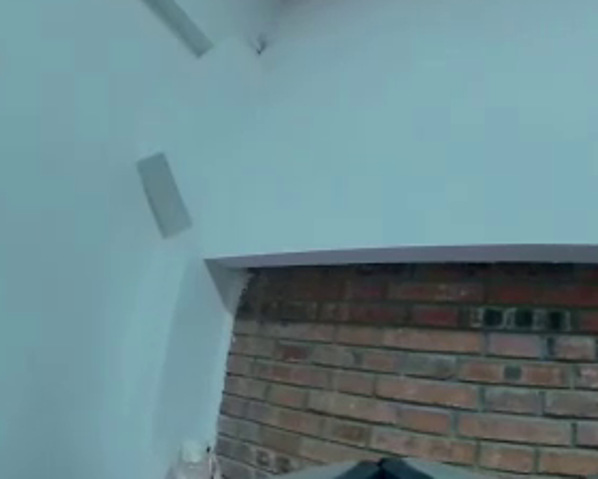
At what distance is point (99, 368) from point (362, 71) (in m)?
1.091

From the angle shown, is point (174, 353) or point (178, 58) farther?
point (178, 58)

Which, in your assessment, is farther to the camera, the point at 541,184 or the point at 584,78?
the point at 584,78

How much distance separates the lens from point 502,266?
62.5cm

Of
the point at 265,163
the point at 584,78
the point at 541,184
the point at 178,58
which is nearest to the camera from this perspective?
the point at 541,184

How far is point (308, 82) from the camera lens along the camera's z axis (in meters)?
1.061

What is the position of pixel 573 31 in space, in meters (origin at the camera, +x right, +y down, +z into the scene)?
(0.708, -0.641, 0.652)

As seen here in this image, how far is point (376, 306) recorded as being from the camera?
0.754 m

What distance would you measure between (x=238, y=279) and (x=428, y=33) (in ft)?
3.165

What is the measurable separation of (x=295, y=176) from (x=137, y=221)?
1.516ft

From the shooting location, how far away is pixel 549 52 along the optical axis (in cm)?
65.5

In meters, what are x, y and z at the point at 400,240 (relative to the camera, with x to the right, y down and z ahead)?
(0.201, -0.002, 0.631)

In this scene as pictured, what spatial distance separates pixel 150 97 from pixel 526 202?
3.462ft

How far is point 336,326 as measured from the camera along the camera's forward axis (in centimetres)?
79.1

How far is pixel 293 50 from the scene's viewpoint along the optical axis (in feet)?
4.032

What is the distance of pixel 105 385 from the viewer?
755 millimetres

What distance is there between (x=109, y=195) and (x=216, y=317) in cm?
44.6

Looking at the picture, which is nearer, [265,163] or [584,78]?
[584,78]

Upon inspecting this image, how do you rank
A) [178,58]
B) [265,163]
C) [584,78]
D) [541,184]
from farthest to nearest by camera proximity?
[178,58], [265,163], [584,78], [541,184]

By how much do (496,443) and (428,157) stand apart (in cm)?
63.6

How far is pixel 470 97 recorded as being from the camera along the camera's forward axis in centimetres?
70.6

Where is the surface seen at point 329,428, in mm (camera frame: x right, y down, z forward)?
(57, 443, 679)

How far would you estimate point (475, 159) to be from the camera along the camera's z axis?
624 mm
